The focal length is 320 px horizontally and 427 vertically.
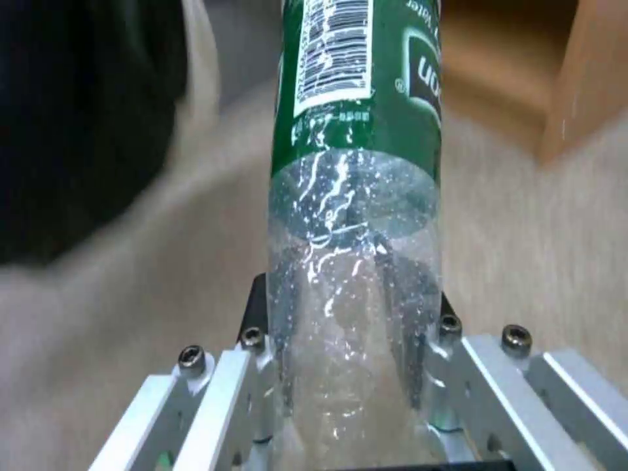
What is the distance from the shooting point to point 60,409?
330 mm

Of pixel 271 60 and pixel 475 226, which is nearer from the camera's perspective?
pixel 475 226

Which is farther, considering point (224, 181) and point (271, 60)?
point (271, 60)

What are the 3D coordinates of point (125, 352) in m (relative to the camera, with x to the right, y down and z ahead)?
(-0.210, 0.102, 0.362)

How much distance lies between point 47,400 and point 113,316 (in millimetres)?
86

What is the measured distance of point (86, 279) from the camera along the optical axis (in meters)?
0.444

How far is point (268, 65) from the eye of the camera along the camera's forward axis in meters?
0.744

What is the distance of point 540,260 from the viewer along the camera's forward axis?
35.7cm

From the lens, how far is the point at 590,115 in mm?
458

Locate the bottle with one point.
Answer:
[352,216]

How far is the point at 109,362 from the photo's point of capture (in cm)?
35.7

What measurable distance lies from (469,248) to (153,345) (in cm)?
37.3

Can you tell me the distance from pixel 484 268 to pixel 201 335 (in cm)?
32.1

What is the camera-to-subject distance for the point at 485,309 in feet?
1.081

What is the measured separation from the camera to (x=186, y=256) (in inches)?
17.47

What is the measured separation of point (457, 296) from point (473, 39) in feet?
1.358

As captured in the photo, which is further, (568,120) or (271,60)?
(271,60)

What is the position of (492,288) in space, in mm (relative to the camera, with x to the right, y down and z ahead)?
(191, 46, 343)
